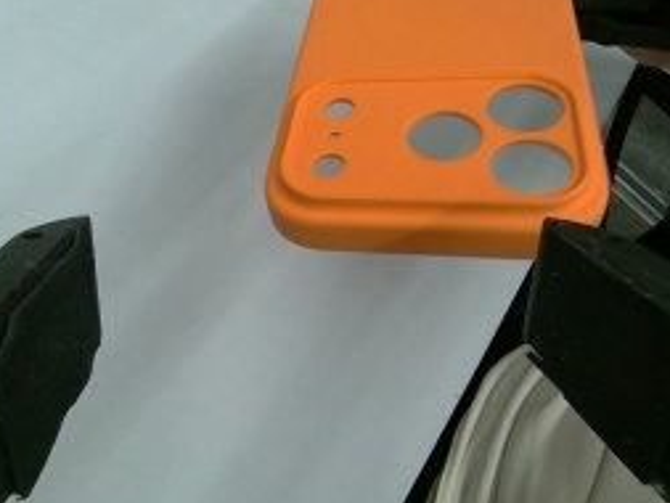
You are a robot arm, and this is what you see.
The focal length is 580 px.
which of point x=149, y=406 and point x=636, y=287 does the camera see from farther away Seen from the camera, of point x=149, y=406 and point x=636, y=287 the further one is point x=149, y=406.
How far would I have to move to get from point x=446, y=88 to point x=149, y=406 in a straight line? As the crow flies, point x=446, y=88 to point x=149, y=406 is 15.5 cm.
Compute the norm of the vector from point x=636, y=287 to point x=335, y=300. Point x=636, y=287 and point x=335, y=300 sit about 18.2 cm from each other.
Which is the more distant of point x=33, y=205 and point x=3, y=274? In this photo, of point x=33, y=205 and point x=3, y=274, the more distant one is point x=33, y=205.
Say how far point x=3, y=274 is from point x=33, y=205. Measured in 3D, the distance from point x=3, y=274 to point x=33, y=205 is 16.3 cm.
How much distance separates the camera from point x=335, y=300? Point x=335, y=300 appears at a camera distance of 25.8 cm.
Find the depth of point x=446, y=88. Point x=446, y=88 is at a depth of 14.5 cm.
